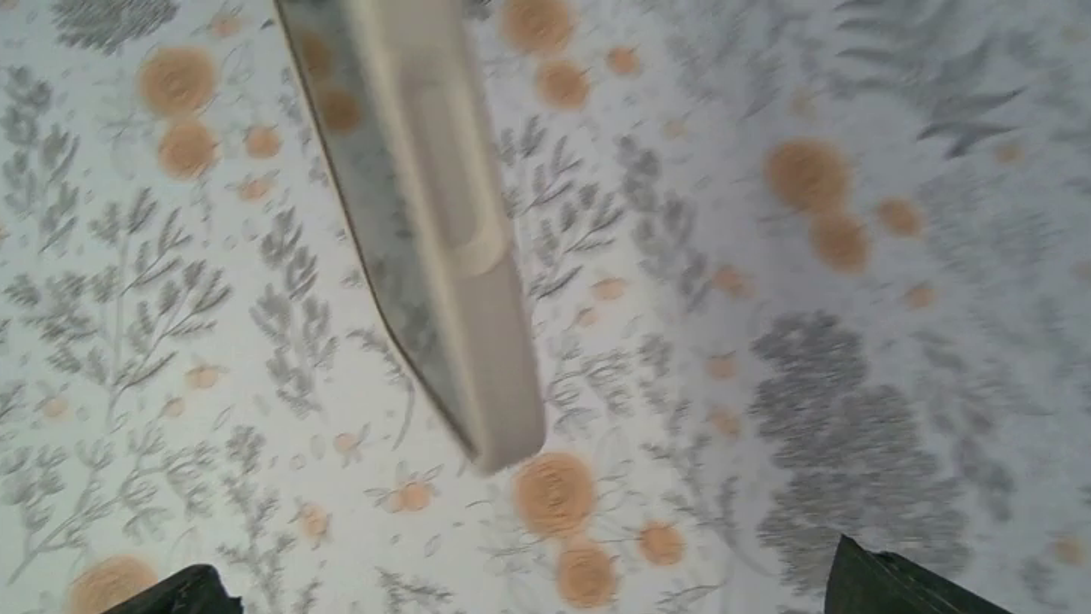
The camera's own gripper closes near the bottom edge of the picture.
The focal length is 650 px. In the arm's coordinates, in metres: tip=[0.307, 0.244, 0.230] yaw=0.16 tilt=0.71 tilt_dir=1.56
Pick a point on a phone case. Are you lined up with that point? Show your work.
Phone case: pixel (417, 63)
Where the gripper would land, going straight down: (487, 553)
Gap right in the image ~ -0.019 m
Gap up in the image ~ 0.059 m
Image right, in the arm's axes = (cos(yaw), sin(yaw)) = (cos(0.16), sin(0.16)) = (0.987, 0.159)
Image up, in the arm's axes = (-sin(yaw), cos(yaw)) = (-0.159, 0.987)
Move = gap right * image right + gap up * image up = -0.019 * (0.987, 0.159) + 0.059 * (-0.159, 0.987) = (-0.028, 0.055) m
New position = tip + move = (0.307, 0.244) + (-0.028, 0.055) = (0.279, 0.299) m
Length of the move = sqrt((-0.028)**2 + 0.055**2) = 0.062 m
Lined up (within 0.02 m)? 0.062 >= 0.02, so no
